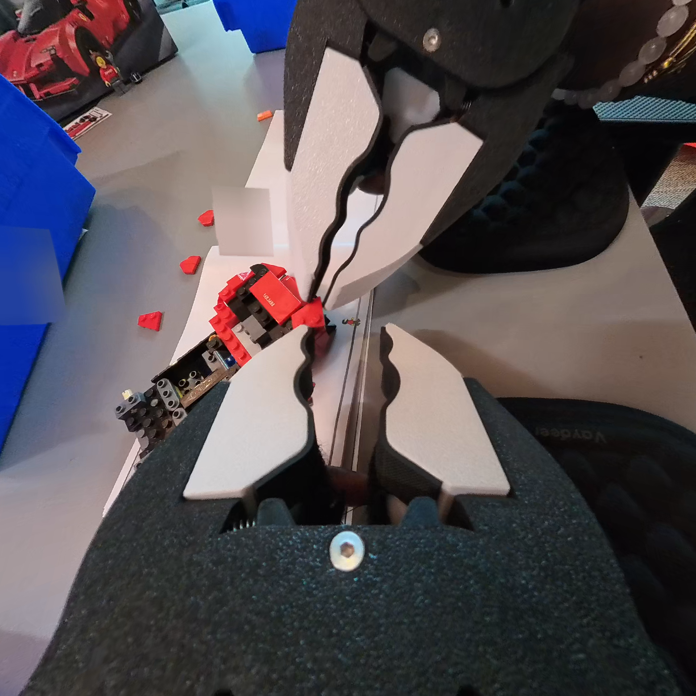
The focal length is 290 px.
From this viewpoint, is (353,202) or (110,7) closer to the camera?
(353,202)

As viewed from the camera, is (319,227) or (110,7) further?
(110,7)

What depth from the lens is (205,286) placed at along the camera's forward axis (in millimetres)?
213

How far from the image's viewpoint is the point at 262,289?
0.532 feet

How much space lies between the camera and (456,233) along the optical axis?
0.174 m

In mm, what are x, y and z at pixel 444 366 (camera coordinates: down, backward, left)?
(6, -98, -32)

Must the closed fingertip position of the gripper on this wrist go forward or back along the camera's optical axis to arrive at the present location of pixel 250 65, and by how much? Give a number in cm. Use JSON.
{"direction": "forward", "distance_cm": 22.5}

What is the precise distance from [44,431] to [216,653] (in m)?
0.236

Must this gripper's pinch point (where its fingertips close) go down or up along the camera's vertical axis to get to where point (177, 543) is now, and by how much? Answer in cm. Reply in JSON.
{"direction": "down", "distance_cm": 4.6}

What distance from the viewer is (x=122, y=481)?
16.5 centimetres

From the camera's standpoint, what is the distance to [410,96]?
0.118m

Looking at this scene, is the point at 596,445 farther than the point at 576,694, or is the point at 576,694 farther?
the point at 596,445

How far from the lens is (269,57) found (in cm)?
36.8

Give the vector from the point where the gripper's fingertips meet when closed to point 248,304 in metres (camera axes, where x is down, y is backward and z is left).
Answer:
(-0.016, -0.026, 0.058)

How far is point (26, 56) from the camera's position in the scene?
1.168ft

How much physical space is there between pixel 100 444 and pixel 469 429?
214mm

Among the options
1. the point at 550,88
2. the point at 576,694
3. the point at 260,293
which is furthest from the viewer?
the point at 260,293

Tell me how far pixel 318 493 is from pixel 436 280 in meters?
0.139

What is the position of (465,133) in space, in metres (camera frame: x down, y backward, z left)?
(-0.078, -0.106, -0.043)

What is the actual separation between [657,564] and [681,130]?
35.6 centimetres

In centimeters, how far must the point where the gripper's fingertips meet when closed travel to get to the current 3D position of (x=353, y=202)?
13.2

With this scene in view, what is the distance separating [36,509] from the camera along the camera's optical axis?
0.553ft

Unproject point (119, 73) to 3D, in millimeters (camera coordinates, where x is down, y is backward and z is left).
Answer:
(-366, -389, 305)

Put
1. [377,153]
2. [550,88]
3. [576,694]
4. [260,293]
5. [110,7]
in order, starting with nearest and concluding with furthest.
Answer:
[576,694]
[550,88]
[377,153]
[260,293]
[110,7]

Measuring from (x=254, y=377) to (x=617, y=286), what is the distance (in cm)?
19.3

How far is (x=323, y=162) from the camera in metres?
0.115

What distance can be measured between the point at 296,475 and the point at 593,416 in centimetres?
12.5
